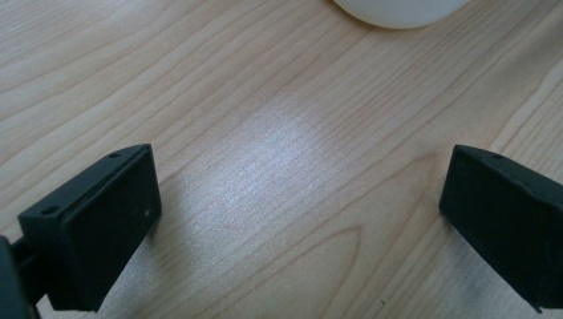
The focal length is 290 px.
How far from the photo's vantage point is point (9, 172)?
0.107 metres

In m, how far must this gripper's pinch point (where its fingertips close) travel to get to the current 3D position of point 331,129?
0.017

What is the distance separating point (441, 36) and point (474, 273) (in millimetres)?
103

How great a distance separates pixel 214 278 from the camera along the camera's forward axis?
3.70 inches

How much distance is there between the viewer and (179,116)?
0.382 feet

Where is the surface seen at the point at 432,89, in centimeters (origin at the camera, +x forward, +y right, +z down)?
(12.2, 6.4, -3.0)

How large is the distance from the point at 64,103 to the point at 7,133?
2.3cm

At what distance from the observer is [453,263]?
9.6 cm

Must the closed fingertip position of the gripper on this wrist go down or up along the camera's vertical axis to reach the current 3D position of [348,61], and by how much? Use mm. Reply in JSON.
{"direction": "up", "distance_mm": 45}

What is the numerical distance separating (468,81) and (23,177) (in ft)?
0.597

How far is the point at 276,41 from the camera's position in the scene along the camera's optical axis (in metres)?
0.131

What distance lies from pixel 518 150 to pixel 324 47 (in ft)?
0.292

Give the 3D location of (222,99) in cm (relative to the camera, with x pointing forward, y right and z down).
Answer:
(12.0, -2.5, -2.5)

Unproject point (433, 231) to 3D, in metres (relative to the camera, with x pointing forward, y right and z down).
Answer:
(0.100, 0.053, 0.025)

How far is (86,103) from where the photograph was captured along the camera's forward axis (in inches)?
4.66

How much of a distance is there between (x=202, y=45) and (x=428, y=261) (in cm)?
12.5

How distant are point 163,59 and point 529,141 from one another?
15.5 centimetres

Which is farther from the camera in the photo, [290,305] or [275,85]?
[275,85]

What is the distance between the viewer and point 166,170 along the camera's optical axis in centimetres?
10.8

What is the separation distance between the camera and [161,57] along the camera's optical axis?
0.417 ft

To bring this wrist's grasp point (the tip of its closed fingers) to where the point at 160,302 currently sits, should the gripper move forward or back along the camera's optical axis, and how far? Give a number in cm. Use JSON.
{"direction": "back", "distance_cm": 2.1}

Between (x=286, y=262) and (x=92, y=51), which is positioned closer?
(x=286, y=262)

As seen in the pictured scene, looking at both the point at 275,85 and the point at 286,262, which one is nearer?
the point at 286,262

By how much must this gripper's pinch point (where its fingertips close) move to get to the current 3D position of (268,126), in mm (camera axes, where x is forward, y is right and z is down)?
(3, -15, -15)

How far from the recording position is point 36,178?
0.106 meters
